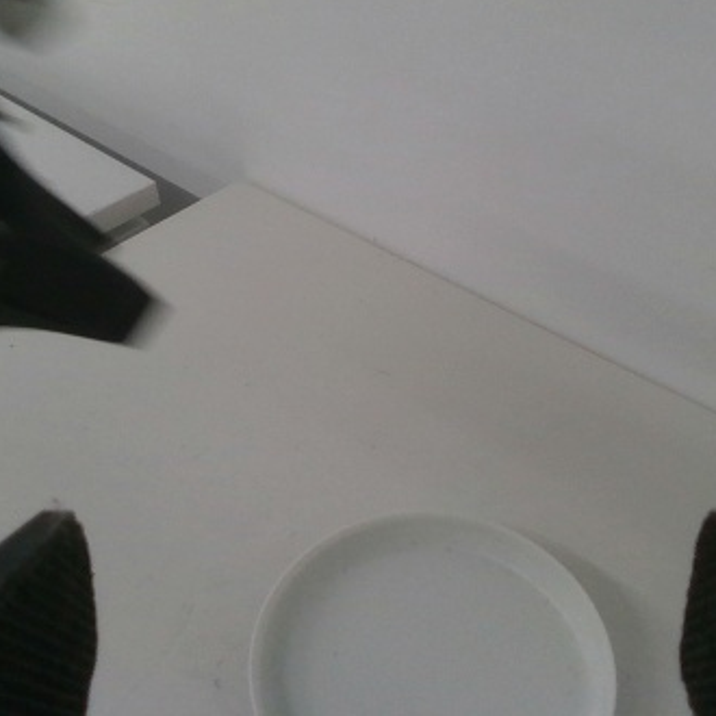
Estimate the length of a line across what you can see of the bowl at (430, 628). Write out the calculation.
Real size ≈ 18.3 cm
Edges: (261, 615), (597, 615)
Size in pixels = 597 - 261 = 336 px
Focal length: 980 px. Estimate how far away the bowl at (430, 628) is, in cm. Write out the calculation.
Distance = focal length * real size / size in pixels = 980 * 18.3 / 336 = 53.4 cm
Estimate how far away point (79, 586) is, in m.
0.11
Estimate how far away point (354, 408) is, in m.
0.67
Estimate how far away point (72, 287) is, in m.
0.33
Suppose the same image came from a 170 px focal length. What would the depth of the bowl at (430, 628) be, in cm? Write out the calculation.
Distance = focal length * real size / size in pixels = 170 * 18.3 / 336 = 9.3 cm
